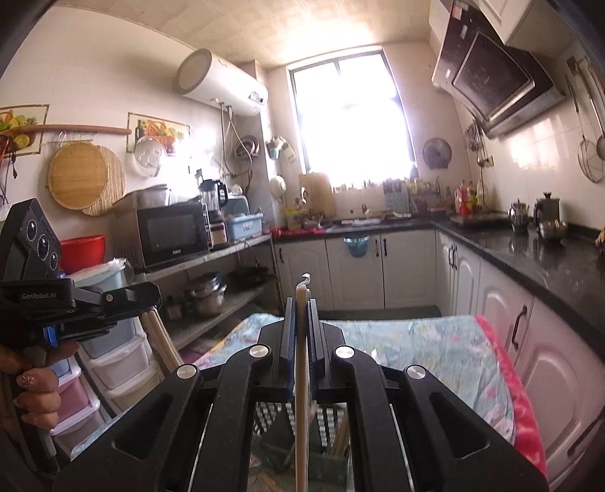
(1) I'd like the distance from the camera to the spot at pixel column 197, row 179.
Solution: 1.59 m
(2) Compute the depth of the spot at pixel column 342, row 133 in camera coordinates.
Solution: 2.13 m
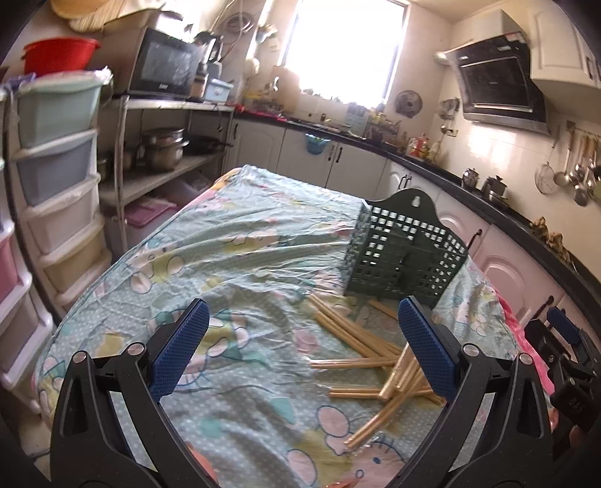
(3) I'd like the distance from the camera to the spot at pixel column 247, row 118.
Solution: 1.55 m
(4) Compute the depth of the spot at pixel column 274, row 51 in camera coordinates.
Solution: 1.68 m
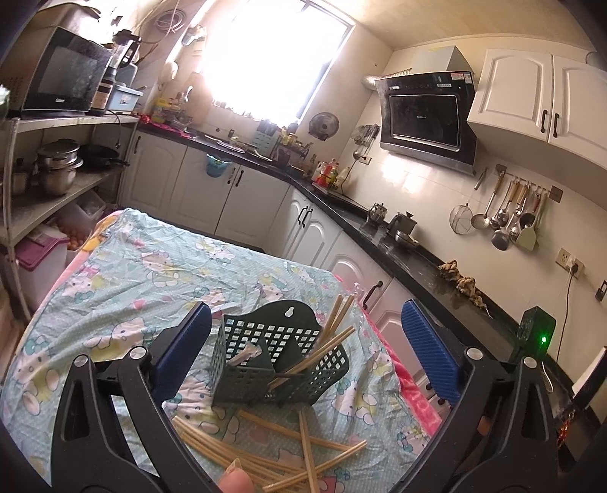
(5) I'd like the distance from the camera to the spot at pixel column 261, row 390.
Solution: 0.26 m
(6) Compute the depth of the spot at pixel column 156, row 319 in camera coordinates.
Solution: 0.32 m
